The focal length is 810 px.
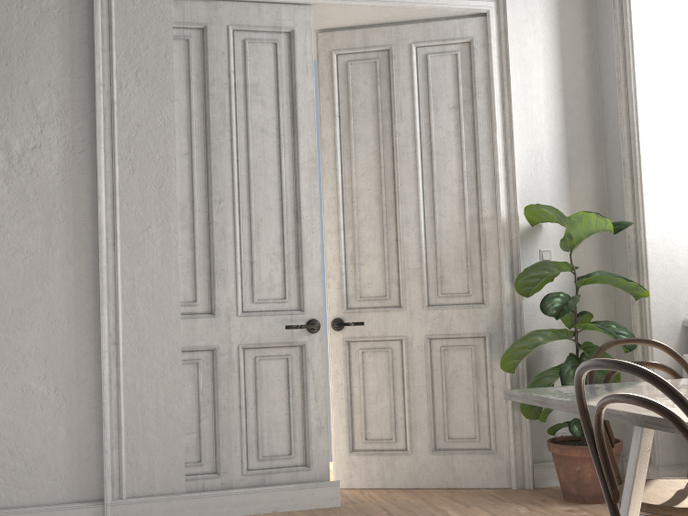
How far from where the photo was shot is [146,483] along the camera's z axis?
13.8ft

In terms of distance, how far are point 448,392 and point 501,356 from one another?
374mm

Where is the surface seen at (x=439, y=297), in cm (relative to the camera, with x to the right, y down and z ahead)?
(57, 24, 488)

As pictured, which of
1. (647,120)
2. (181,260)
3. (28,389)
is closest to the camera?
(28,389)

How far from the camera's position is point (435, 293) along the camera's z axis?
4883 millimetres

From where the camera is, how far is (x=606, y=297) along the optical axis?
16.3 ft

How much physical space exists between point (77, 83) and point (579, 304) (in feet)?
10.3

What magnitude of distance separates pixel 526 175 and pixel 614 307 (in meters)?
0.96

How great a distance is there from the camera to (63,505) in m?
4.09

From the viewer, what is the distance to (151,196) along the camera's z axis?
4336mm

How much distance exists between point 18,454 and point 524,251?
300cm

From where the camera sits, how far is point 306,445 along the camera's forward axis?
4.47m

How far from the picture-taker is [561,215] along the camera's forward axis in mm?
4570

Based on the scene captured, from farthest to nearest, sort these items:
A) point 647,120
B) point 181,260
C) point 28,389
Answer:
point 647,120 > point 181,260 > point 28,389

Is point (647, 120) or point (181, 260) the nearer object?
point (181, 260)

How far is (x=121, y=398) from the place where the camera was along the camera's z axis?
420cm

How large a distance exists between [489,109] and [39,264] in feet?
8.86

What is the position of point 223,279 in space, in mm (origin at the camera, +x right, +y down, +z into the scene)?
(-655, 118, 4415)

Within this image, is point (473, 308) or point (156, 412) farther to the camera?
point (473, 308)

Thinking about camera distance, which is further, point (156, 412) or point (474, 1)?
point (474, 1)

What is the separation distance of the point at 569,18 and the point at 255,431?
10.2ft

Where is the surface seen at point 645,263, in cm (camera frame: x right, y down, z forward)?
(170, 3, 464)

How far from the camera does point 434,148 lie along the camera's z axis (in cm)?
493
